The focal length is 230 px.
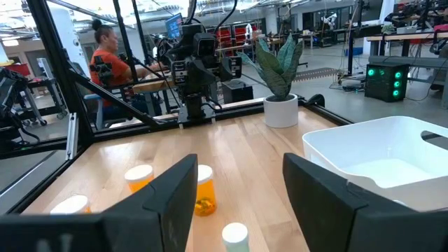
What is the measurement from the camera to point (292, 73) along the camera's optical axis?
0.620 meters

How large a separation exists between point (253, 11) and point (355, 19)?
1787mm

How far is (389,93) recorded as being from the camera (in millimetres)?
3150

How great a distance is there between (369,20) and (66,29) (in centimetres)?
491.6

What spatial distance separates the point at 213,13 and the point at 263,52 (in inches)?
148.73

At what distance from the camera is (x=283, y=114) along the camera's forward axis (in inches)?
25.64

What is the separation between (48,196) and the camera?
48.3 centimetres

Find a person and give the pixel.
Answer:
(119, 66)

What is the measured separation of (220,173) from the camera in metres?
0.479

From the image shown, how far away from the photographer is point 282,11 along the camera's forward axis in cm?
438.5

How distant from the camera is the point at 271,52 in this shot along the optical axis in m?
0.602

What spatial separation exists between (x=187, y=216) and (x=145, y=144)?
66.5cm

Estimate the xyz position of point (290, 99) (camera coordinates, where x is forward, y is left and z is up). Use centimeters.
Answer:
(67.4, -19.7, 8.1)

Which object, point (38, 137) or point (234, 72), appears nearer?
point (234, 72)

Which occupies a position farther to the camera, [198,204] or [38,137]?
[38,137]

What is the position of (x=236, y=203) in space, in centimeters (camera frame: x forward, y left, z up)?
(37.8, -2.0, -12.9)

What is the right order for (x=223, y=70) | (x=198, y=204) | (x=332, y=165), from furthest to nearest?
(x=223, y=70) > (x=198, y=204) > (x=332, y=165)

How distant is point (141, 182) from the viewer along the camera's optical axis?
370mm
